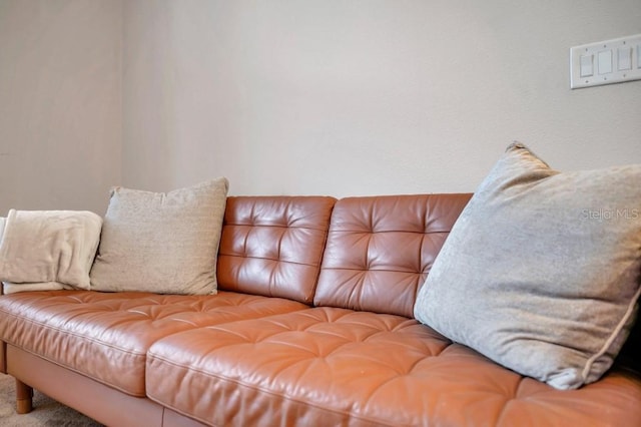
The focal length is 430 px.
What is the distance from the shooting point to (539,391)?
2.22 ft

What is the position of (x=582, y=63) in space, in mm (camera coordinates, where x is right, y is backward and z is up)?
(784, -1276, 448)

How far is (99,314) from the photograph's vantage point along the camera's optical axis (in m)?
1.20

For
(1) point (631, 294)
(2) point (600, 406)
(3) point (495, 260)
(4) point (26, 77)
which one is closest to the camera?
(2) point (600, 406)

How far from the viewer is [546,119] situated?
4.40ft

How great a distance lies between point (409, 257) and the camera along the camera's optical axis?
1320mm

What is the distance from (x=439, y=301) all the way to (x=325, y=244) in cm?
65

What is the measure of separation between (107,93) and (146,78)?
0.32 meters

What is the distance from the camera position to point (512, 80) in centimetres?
139

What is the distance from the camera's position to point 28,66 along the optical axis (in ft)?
7.72

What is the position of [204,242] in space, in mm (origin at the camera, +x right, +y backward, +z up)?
(-455, -1677, -112)

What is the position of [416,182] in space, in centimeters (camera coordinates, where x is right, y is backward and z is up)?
(36, -159, 11)

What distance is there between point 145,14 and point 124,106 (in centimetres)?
58

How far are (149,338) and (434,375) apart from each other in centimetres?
66

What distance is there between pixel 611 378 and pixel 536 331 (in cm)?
14

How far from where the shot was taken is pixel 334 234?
152 cm

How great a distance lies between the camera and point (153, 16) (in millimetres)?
2572

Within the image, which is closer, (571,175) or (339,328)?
(571,175)

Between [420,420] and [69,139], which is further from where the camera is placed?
[69,139]

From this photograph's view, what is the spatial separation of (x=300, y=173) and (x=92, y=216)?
882 millimetres

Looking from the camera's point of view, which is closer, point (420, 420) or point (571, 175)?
point (420, 420)

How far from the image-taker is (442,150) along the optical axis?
1.53 metres

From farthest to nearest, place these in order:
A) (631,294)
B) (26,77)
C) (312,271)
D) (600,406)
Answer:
(26,77), (312,271), (631,294), (600,406)
